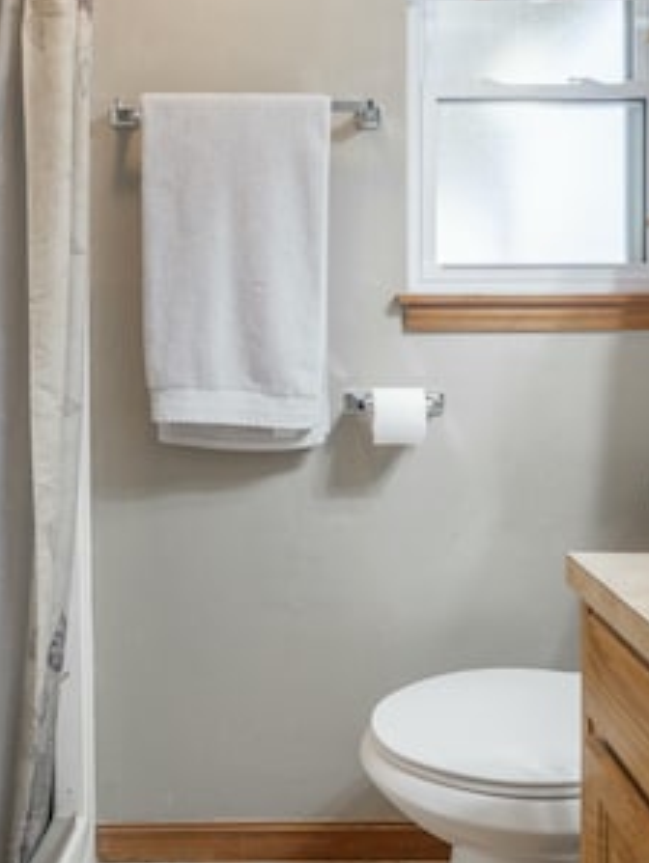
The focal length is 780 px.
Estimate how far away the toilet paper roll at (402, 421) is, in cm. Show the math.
Edge pixels: (368, 417), (429, 417)
Actual size ≈ 11.6 cm
Size in the image = 429 - 368 = 61 px
Distance from the camera = focal length * actual size / size in the image = 780 * 11.6 / 61 = 148.3 cm
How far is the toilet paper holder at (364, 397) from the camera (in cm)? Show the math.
Edge pixels: (342, 402), (446, 404)
Actual size ≈ 20.7 cm
Size in the image = sqrt((446 - 342)^2 + (404 - 402)^2) = 104 px
Distance from the camera = focal length * actual size / size in the image = 780 * 20.7 / 104 = 155.2 cm
